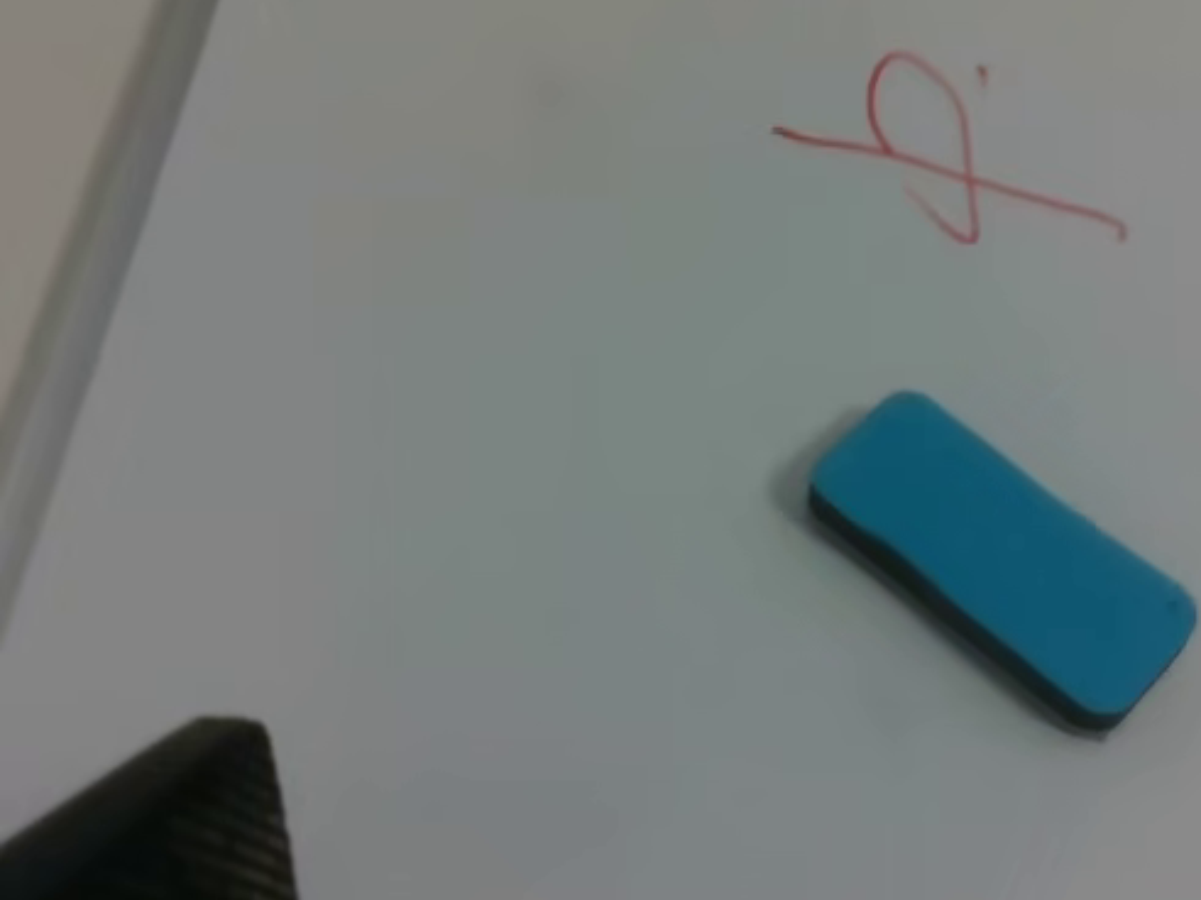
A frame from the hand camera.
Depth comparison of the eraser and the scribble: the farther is the scribble.
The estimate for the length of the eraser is 4 inches.
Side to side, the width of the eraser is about 2 inches.
